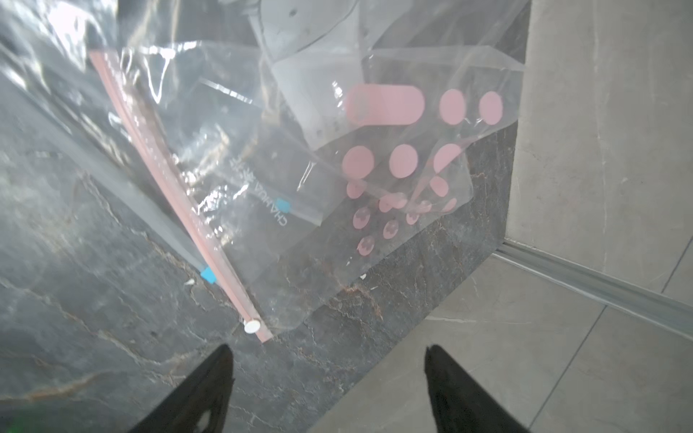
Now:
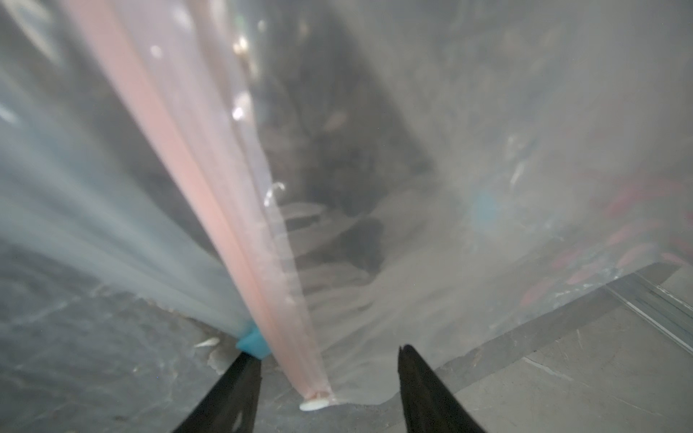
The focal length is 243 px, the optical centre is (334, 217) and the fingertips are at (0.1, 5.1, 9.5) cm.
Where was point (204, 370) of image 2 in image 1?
[190, 301]
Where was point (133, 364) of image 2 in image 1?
[160, 294]
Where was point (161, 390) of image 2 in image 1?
[171, 314]
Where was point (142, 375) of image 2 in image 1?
[163, 301]
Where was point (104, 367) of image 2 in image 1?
[150, 294]
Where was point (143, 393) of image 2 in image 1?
[164, 315]
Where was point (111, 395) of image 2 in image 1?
[151, 314]
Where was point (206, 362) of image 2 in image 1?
[190, 295]
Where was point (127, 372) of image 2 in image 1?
[158, 299]
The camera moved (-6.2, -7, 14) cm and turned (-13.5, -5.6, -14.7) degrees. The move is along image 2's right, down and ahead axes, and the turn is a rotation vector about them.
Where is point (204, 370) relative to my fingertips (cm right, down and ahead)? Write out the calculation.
Same point in image 1: (190, 301)
Lens distortion: small
Corrected for the turn = (190, 301) rotated by (13.5, 5.6, 14.7) degrees = (216, 206)
Shift in y = 206 - 370 = -164 px
Pixels from centre = 206 - 217 = -11 px
Depth = (focal length × move down - pixels from centre × move ahead) / shift = (243 × (-7) - (-11) × 14) / (-164) = (-1701 - (-154)) / (-164) = -1547 / (-164) = 9.4 cm
Right of the camera ≈ -5.0 cm
Down from the camera ≈ 5.6 cm
Offset = (right, down, depth) - fingertips = (-5.0, 5.6, 9.4) - (0.1, 5.1, 9.5) = (-5.1, 0.5, -0.1) cm
Between the fingers? no
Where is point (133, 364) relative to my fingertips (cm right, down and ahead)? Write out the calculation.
Same point in image 1: (160, 294)
Lens distortion: small
Corrected for the turn = (160, 294) rotated by (13.5, 5.6, 14.7) degrees = (192, 193)
Shift in y = 193 - 364 = -171 px
Pixels from centre = 193 - 217 = -24 px
Depth = (focal length × move down - pixels from centre × move ahead) / shift = (243 × (-7) - (-24) × 14) / (-171) = (-1701 - (-336)) / (-171) = -1365 / (-171) = 8.0 cm
Right of the camera ≈ -6.6 cm
Down from the camera ≈ 4.5 cm
Offset = (right, down, depth) - fingertips = (-6.6, 4.5, 8.0) - (0.1, 5.1, 9.5) = (-6.7, -0.6, -1.5) cm
Between the fingers? no
